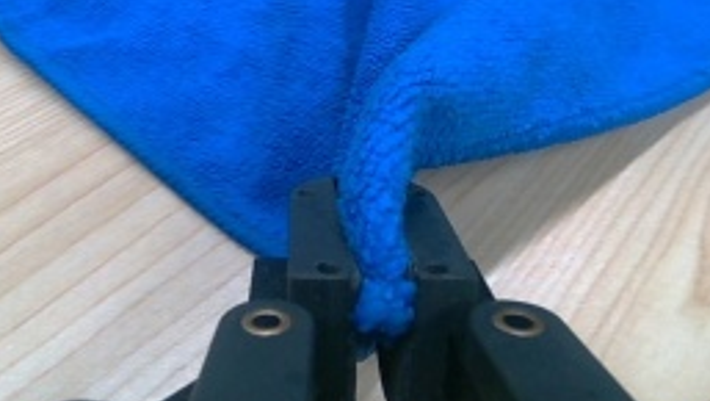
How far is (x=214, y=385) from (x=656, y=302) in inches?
4.67

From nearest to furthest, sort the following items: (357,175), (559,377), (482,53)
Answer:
(559,377)
(357,175)
(482,53)

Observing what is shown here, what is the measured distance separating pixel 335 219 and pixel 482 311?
2.9cm

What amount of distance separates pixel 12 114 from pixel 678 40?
0.649 feet

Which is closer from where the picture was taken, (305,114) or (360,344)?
(360,344)

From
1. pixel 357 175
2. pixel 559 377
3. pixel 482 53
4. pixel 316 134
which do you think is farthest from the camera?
pixel 316 134

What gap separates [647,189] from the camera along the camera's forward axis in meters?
0.163

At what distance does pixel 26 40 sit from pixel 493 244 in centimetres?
15.0

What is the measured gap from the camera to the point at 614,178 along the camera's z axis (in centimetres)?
16.5

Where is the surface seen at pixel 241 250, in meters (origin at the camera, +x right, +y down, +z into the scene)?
(-0.028, 0.012, 0.145)

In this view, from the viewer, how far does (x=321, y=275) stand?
0.263 feet

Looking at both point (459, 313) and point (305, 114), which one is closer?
point (459, 313)

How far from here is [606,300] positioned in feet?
0.476

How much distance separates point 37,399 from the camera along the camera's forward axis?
122 millimetres

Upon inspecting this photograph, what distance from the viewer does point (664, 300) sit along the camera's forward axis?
0.146 m

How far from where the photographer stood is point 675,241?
0.507 feet

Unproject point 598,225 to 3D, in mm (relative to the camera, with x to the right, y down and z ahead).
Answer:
(60, 6, 156)

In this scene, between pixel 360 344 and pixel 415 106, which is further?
pixel 415 106

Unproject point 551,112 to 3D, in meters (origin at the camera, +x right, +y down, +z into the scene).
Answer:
(0.050, -0.023, 0.159)

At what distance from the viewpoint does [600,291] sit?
0.146 metres

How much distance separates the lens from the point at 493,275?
14.7cm

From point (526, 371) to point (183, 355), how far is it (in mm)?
87
